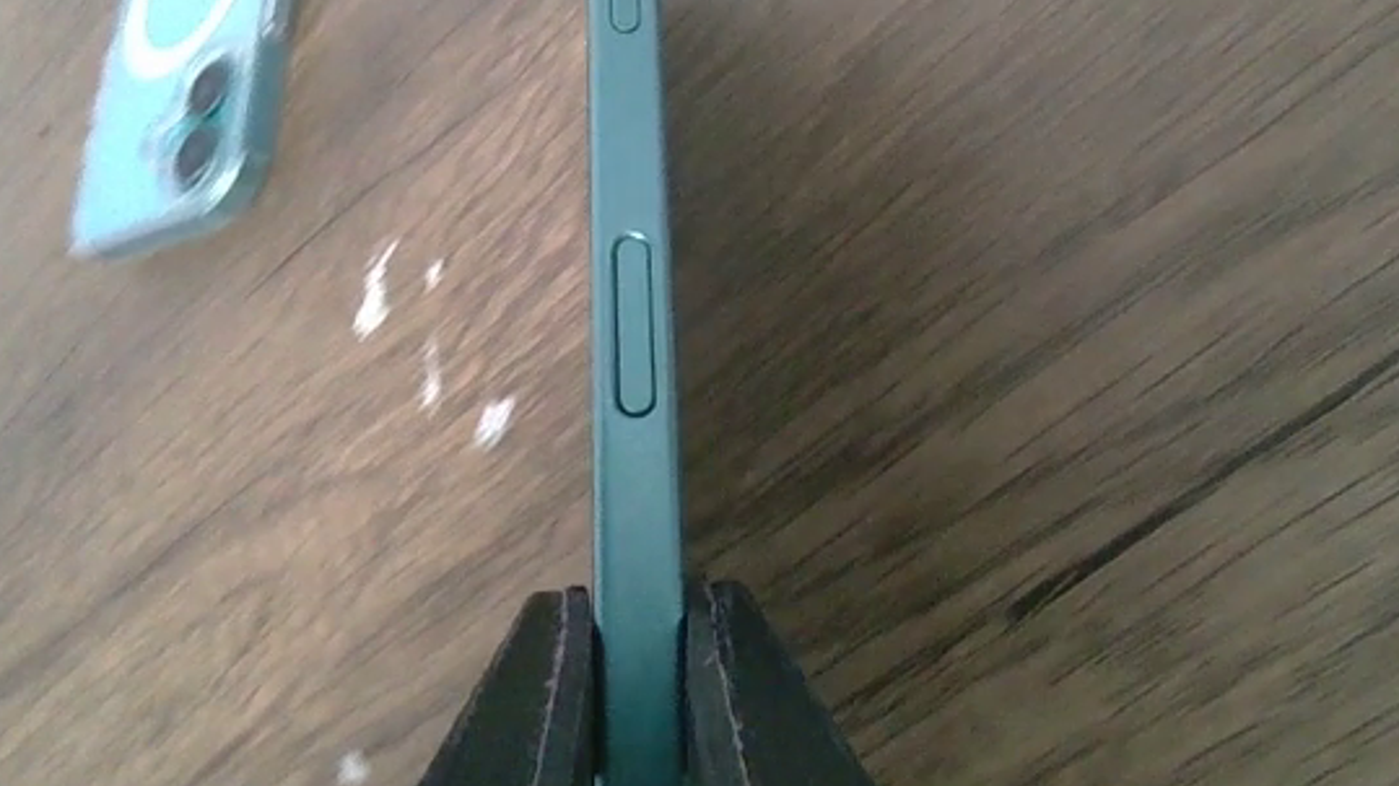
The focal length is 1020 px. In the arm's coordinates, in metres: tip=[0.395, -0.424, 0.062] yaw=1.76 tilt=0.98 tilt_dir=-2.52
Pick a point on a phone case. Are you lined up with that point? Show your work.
Phone case: pixel (185, 120)
Spot straight below the gripper: (842, 669)
Gap right in the picture ≈ -0.159 m
Gap up in the picture ≈ 0.134 m
Picture right, in the arm's axes = (cos(yaw), sin(yaw)) = (cos(1.76), sin(1.76)) = (-0.188, 0.982)
Picture up, in the arm's axes = (-sin(yaw), cos(yaw)) = (-0.982, -0.188)
Move = gap right * picture right + gap up * picture up = -0.159 * (-0.188, 0.982) + 0.134 * (-0.982, -0.188) = (-0.102, -0.181) m
Goal = tip + move = (0.395, -0.424) + (-0.102, -0.181) = (0.293, -0.605) m
Length of the move = sqrt((-0.102)^2 + (-0.181)^2) = 0.208 m
Lined up (within 0.02 m)? 0.208 >= 0.02, so no
